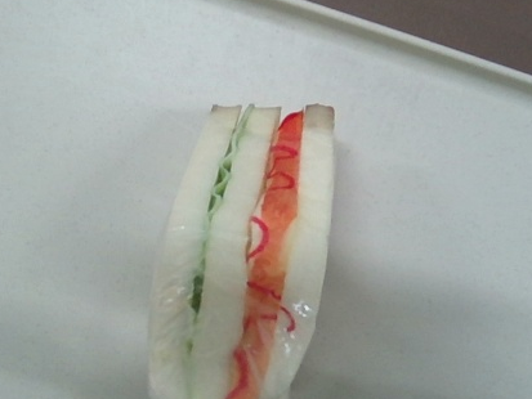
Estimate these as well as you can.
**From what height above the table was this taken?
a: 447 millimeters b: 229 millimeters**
b: 229 millimeters

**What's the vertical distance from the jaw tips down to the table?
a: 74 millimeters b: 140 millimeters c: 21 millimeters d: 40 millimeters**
a: 74 millimeters

